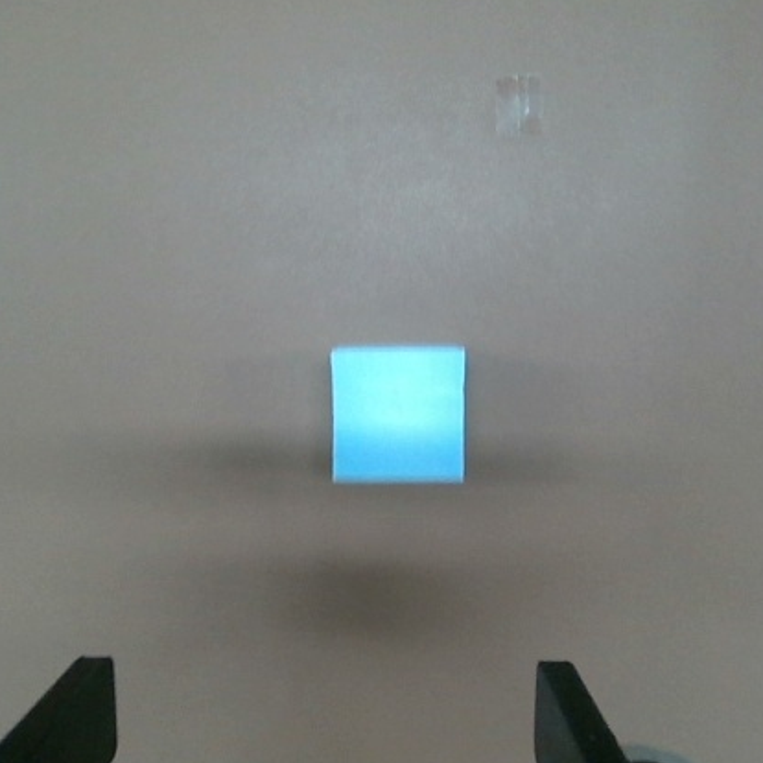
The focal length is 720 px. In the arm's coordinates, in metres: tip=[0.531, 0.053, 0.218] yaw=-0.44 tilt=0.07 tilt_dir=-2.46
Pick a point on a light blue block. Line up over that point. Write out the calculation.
Light blue block: at (397, 395)
Spot straight below the gripper: (362, 476)
Offset right in the image ≈ 0.018 m
Offset up in the image ≈ 0.039 m
Image right, in the arm's axes = (cos(yaw), sin(yaw)) = (cos(-0.44), sin(-0.44)) = (0.905, -0.426)
Image up, in the arm's axes = (-sin(yaw), cos(yaw)) = (0.426, 0.905)
Move = offset right × image right + offset up × image up = 0.018 × (0.905, -0.426) + 0.039 × (0.426, 0.905) = (0.033, 0.028) m
Goal = tip + move = (0.531, 0.053) + (0.033, 0.028) = (0.564, 0.081) m
Length of the move = √(0.033² + 0.028²) = 0.043 m
Lined up before the move (within 0.02 m)? 0.043 ≥ 0.02, so no
